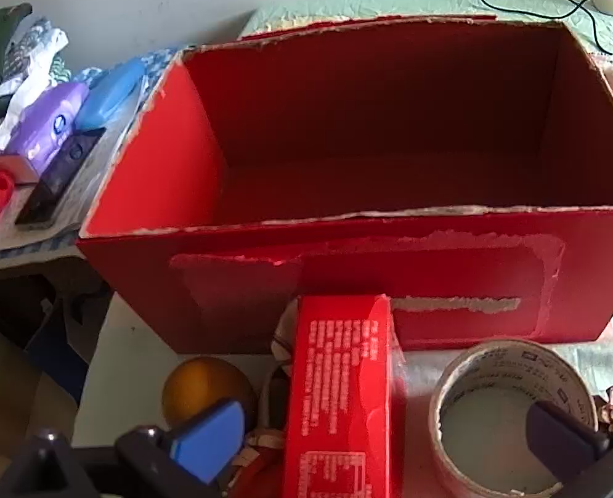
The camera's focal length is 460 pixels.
Q: Point to the orange ball, then give the depth in cm. If it isn't there, say 'absent'.
A: (202,389), 24cm
Q: What's the range from the camera to the tall red printed carton, in cm? No need to be exact. Just the number. If it isn't there, say 'absent'.
A: 19
